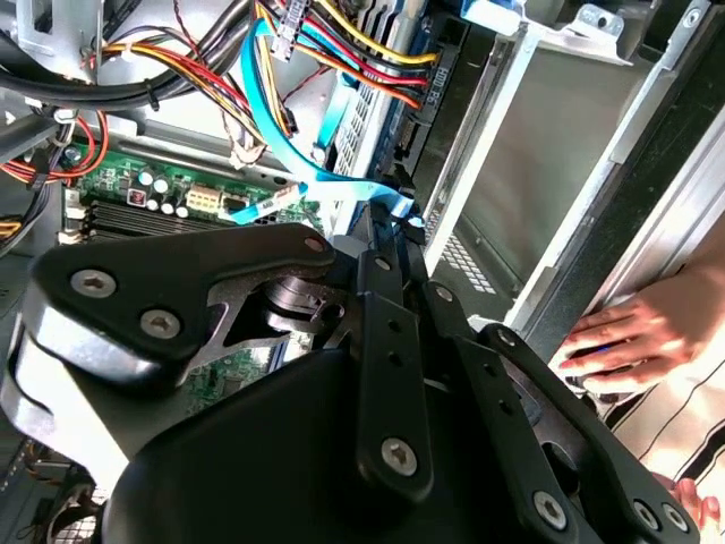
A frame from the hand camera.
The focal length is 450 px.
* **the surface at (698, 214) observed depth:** 39 centimeters
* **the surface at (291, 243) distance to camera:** 11 centimeters
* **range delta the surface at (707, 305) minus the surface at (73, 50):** 19 centimeters
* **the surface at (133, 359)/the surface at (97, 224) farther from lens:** the surface at (97, 224)
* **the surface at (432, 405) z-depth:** 9 centimeters
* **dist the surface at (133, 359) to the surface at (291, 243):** 5 centimeters
